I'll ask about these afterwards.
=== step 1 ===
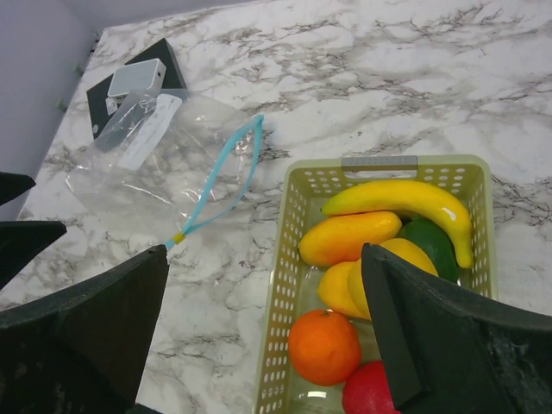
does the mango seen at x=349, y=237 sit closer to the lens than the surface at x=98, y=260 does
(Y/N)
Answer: Y
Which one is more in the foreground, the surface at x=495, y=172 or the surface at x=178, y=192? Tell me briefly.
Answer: Closer: the surface at x=495, y=172
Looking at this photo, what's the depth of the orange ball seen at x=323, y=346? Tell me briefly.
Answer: Approximately 32.2 centimetres.
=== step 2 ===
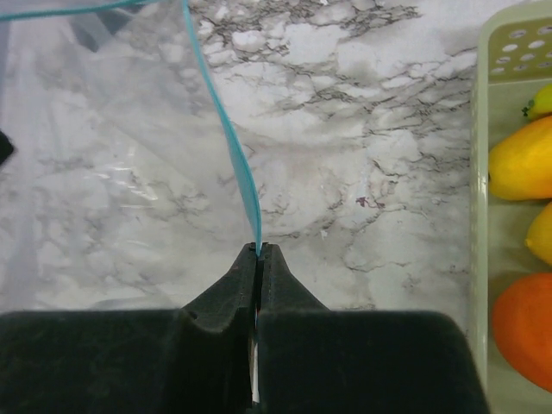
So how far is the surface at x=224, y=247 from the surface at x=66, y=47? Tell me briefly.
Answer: Somewhere around 34.8 centimetres.
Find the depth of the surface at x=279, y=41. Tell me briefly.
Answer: Maybe 33.8 centimetres.
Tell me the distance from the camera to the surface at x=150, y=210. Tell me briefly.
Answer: Depth: 38.6 centimetres.
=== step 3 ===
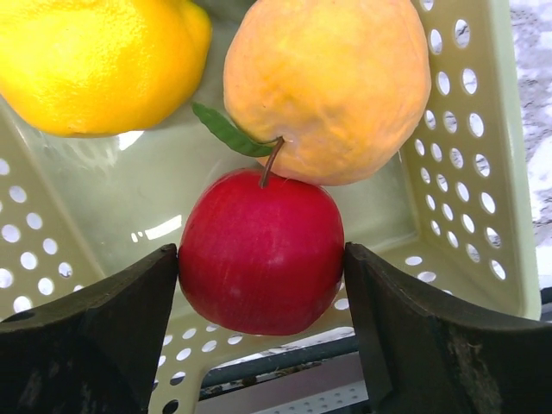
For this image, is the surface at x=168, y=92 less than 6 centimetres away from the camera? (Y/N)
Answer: N
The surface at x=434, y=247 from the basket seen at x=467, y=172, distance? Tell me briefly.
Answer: 6.4 centimetres
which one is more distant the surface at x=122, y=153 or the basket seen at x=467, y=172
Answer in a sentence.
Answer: The surface at x=122, y=153 is the farther one.
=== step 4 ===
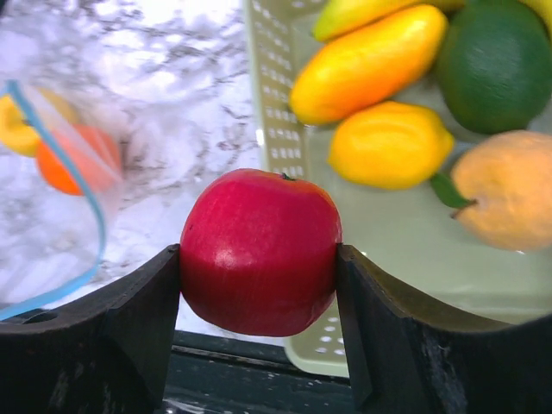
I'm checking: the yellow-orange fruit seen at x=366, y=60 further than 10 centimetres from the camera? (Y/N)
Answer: Y
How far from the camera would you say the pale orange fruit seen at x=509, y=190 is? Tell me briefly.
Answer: Looks like 19.0 centimetres.
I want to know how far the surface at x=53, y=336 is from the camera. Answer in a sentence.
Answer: I'd say 5.6 centimetres.
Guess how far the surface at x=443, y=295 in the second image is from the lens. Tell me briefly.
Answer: About 28.0 centimetres from the camera.
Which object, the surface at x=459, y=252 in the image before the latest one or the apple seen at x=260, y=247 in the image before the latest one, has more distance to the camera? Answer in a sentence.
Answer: It's the surface at x=459, y=252 in the image before the latest one.
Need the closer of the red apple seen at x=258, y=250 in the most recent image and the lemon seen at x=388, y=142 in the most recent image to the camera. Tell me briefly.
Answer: Closer: the red apple
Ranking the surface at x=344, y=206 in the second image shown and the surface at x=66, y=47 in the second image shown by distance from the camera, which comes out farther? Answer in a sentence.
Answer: The surface at x=66, y=47 in the second image shown lies farther out.
